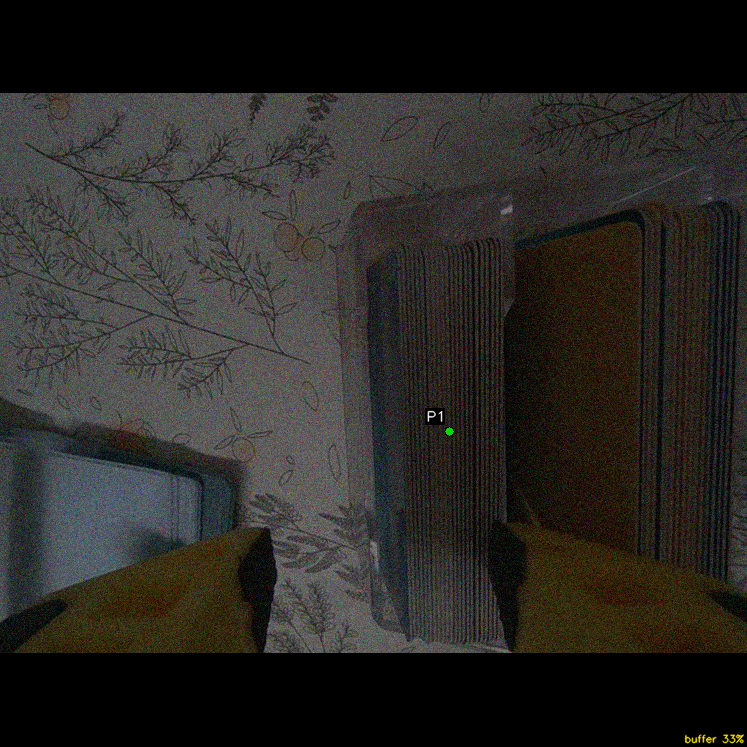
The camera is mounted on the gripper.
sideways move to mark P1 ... Right by 13 millimetres.
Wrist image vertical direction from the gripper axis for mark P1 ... Up.
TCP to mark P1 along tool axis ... 8 millimetres.
